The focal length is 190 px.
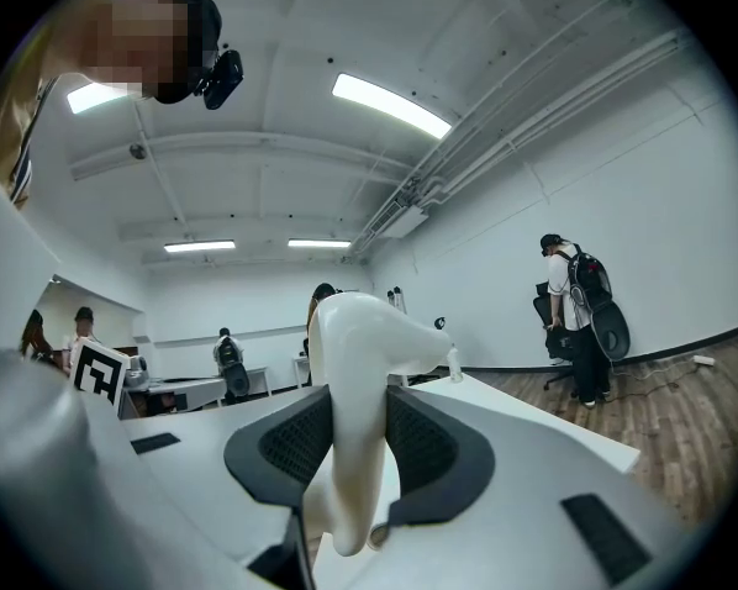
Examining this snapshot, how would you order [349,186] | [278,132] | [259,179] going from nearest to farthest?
[278,132] < [259,179] < [349,186]

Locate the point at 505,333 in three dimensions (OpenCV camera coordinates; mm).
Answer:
(2005, 576, 2372)

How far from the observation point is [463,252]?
289.5 cm

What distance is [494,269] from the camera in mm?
2462

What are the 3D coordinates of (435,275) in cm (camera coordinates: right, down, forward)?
(127.0, -36.4, 345.8)

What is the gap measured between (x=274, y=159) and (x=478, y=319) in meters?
3.766

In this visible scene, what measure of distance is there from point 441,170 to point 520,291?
88.92 inches

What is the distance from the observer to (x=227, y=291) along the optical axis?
3553 millimetres

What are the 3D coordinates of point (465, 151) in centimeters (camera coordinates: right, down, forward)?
(151.6, -220.9, 225.5)

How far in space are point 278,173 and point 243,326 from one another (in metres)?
3.152

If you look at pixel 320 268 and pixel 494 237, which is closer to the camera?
pixel 494 237

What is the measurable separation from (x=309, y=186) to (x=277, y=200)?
0.631 metres

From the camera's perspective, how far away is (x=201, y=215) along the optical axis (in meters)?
2.458

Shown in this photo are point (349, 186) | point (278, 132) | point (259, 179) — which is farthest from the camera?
point (349, 186)

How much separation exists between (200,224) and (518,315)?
5.449 meters

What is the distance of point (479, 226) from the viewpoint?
101.96 inches

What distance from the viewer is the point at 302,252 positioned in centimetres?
432.7

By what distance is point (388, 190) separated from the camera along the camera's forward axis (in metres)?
3.235

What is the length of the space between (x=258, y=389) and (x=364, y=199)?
14.856 feet

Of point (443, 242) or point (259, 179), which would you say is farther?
point (443, 242)

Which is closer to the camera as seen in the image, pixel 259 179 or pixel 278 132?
pixel 278 132

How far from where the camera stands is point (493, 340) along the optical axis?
254.3 cm

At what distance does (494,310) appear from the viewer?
8.245 ft
